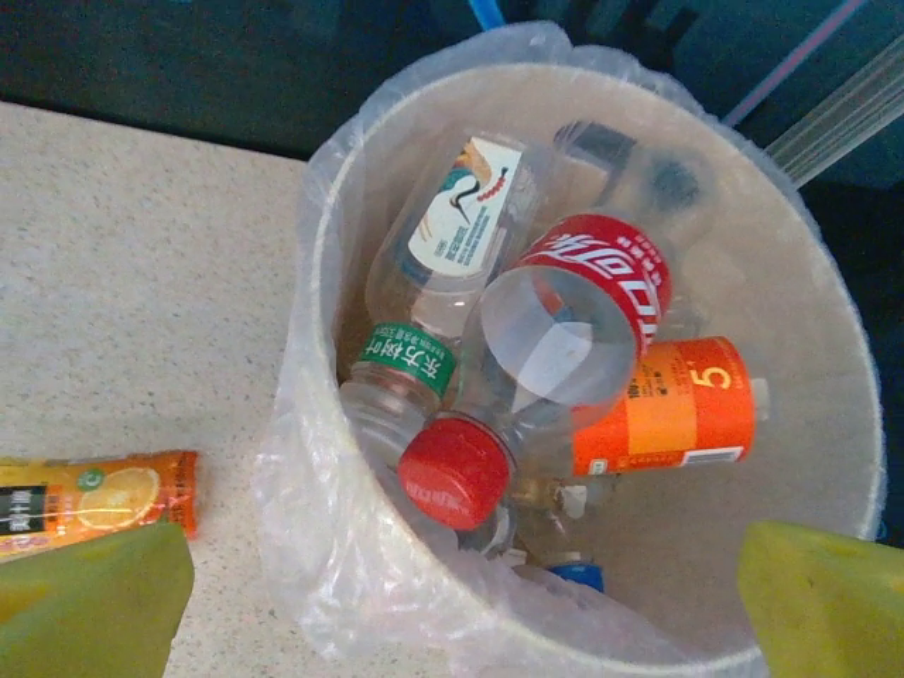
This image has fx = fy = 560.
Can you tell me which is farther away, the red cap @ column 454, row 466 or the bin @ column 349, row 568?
The bin
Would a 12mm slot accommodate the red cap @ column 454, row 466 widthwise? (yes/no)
No
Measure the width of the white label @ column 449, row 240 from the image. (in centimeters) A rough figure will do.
3cm
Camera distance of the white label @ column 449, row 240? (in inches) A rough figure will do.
9in
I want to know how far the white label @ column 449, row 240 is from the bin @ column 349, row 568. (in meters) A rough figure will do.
0.13m
